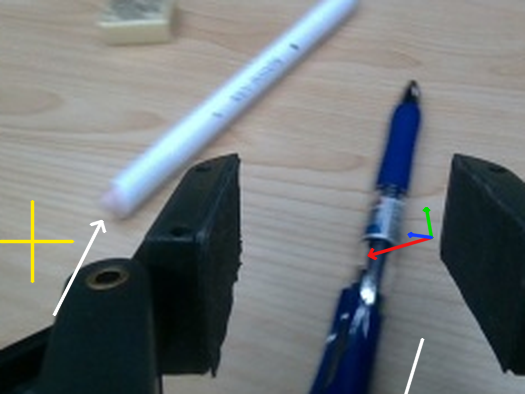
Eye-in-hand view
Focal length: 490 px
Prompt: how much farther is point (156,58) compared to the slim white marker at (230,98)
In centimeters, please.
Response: 3.5 cm

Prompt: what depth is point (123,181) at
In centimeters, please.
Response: 17.0 cm

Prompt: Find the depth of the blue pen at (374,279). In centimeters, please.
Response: 14.3 cm

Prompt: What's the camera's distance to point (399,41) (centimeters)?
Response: 21.0 cm

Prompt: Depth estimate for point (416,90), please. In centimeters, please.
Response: 18.8 cm

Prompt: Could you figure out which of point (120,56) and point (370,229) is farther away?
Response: Point (120,56)

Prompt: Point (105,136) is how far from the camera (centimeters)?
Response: 20.0 cm

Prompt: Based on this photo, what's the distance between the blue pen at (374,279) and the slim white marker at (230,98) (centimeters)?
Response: 8.9 cm

